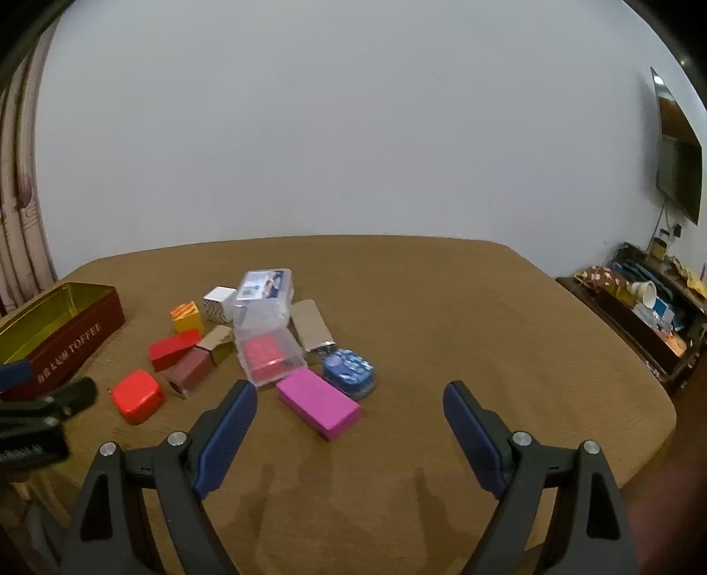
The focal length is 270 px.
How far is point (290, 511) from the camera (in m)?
0.124
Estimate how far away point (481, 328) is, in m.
0.286
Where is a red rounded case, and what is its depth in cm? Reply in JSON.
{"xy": [137, 395], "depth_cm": 16.6}
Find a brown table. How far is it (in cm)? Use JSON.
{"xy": [486, 331], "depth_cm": 28.1}
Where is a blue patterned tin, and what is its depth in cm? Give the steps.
Pixel: (348, 367)
Endpoints: (327, 357), (372, 388)
Size in pixels = √((372 - 327)² + (388 - 357)²) = 55 px
Physical size ≈ 4.5 cm
Depth = focal length × physical size / size in pixels = 270 × 4.5 / 55 = 22.1 cm
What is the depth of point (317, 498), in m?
0.133
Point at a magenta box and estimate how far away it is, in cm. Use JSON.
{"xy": [318, 404], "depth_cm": 18.4}
